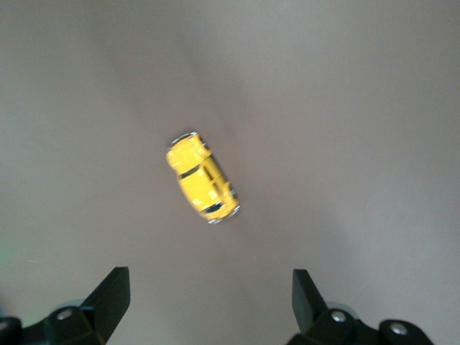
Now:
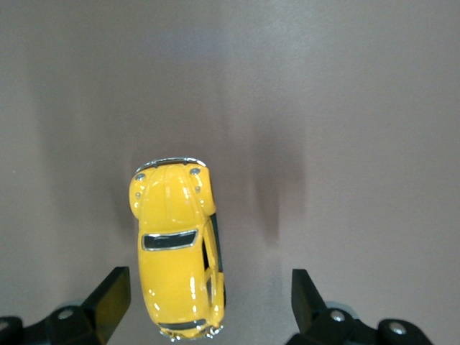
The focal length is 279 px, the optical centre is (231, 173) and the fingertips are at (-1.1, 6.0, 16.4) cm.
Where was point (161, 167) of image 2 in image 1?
[177, 143]
